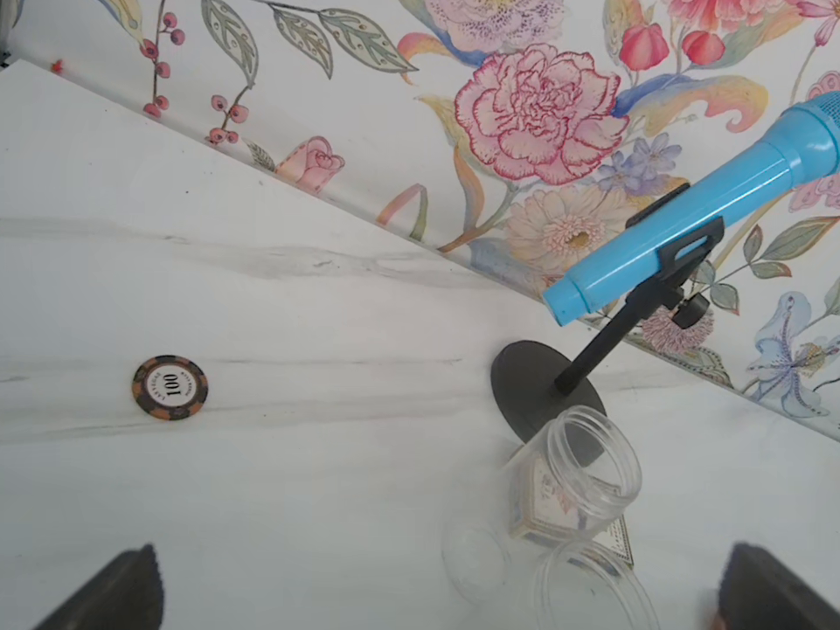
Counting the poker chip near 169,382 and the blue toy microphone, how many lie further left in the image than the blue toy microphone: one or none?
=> one
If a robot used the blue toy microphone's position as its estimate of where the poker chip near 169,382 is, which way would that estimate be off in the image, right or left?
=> right
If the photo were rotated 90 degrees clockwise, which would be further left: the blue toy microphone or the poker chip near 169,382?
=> the poker chip
